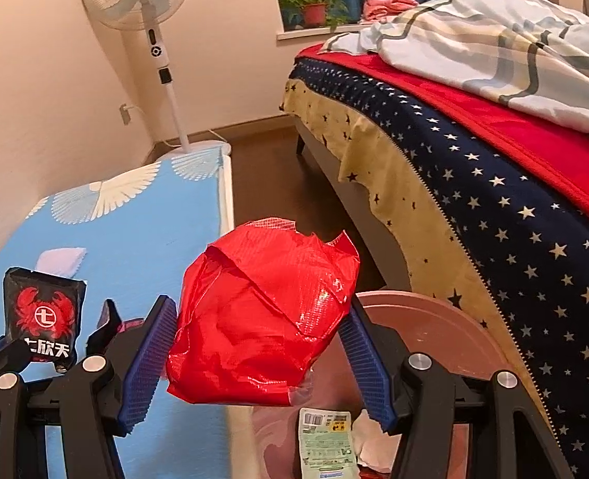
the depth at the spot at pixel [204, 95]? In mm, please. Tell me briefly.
The distance between the lens and the spot at pixel [204, 95] is 1416 millimetres.

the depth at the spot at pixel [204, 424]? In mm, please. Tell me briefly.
The distance between the lens and the spot at pixel [204, 424] is 198 millimetres.

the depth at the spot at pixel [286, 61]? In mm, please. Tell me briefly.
The distance between the lens and the spot at pixel [286, 61] is 1413 millimetres.

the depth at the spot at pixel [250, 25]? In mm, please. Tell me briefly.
The distance between the lens and the spot at pixel [250, 25] is 1263 millimetres.

